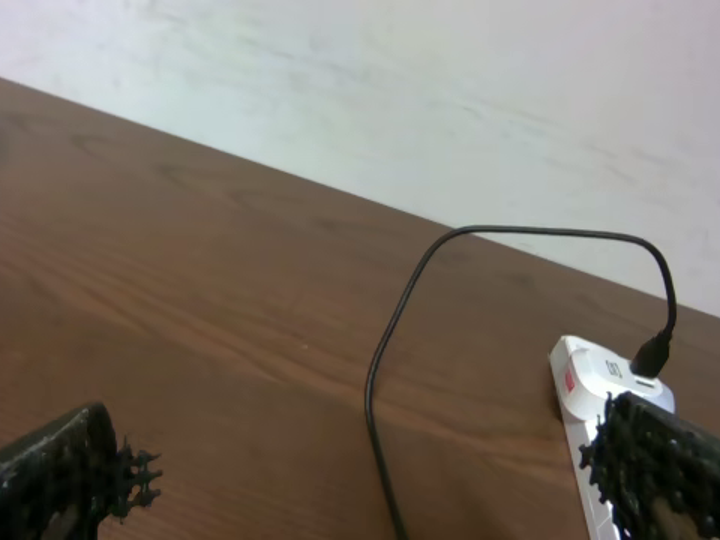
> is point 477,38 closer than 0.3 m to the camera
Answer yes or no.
No.
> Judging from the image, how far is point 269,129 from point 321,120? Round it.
Approx. 0.07 m.
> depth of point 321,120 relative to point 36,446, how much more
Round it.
Approx. 0.52 m.
